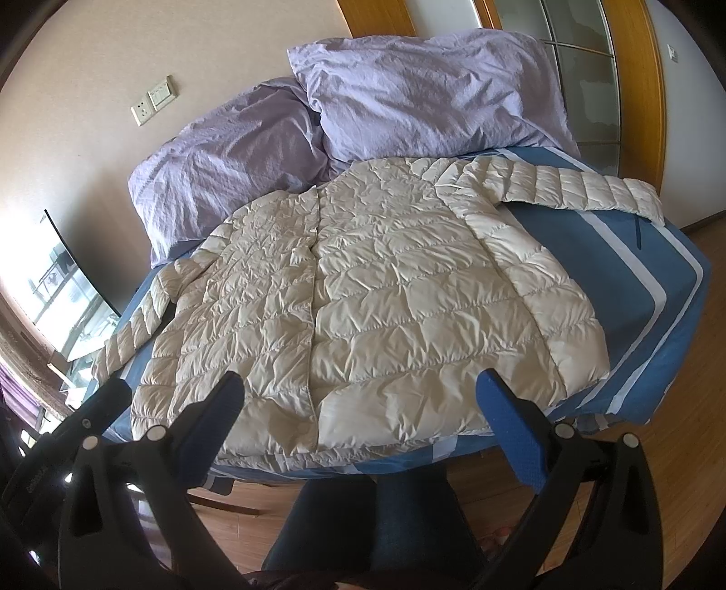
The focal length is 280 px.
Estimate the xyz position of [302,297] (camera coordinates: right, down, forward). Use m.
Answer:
(-0.068, 0.002, 0.316)

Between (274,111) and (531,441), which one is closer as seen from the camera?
(531,441)

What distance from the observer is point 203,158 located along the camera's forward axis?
53.0cm

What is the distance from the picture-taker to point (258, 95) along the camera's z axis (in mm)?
500

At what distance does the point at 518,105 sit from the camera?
441 mm

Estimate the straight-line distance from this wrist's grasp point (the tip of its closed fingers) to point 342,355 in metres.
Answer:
0.12

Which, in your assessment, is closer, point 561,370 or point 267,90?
point 561,370

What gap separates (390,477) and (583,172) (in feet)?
2.20

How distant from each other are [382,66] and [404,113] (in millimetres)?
120

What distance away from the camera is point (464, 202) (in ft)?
1.16

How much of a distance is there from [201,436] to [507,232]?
1.063ft

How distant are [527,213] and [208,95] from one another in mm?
791

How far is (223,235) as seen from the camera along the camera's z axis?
1.775ft

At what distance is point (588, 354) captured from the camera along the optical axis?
0.16 meters

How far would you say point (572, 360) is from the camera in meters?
0.17

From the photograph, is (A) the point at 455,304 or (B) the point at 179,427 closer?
(B) the point at 179,427

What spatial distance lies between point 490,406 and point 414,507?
1.099 feet

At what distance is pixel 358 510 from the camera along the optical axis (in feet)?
1.12

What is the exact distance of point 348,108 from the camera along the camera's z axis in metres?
0.49

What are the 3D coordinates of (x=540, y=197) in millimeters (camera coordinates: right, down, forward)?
(274, -151, 347)

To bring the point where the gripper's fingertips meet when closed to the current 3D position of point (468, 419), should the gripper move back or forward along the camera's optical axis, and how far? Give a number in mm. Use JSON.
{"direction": "forward", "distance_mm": 46}

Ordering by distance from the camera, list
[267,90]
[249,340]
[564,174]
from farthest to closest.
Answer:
[267,90], [564,174], [249,340]

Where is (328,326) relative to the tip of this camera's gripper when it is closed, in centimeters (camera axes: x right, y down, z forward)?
(-3.5, -0.6, 14.7)

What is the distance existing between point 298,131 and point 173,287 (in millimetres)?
433

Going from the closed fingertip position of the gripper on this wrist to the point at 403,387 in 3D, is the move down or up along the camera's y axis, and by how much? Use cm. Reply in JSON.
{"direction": "down", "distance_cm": 3.4}

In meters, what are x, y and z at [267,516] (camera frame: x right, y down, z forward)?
(-0.368, 0.864, 0.791)

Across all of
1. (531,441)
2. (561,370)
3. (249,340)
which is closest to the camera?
(531,441)
